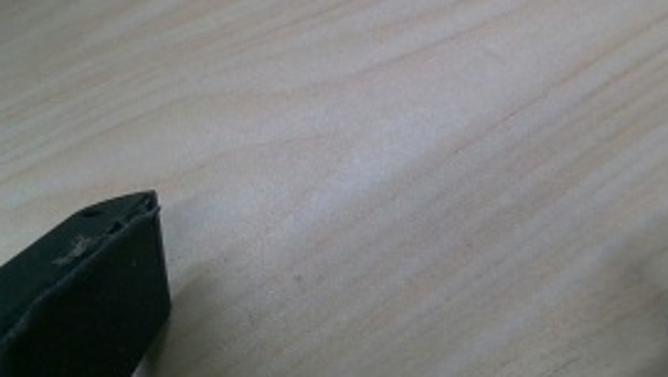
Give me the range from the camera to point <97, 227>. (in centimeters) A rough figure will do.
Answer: About 7 centimeters.
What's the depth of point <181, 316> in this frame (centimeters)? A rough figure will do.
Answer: About 10 centimeters.
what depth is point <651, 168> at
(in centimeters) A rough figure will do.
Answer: About 11 centimeters.
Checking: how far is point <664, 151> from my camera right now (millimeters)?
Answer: About 107 millimeters.
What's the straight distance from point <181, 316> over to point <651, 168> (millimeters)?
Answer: About 97 millimeters.
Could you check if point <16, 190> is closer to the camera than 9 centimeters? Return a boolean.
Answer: False
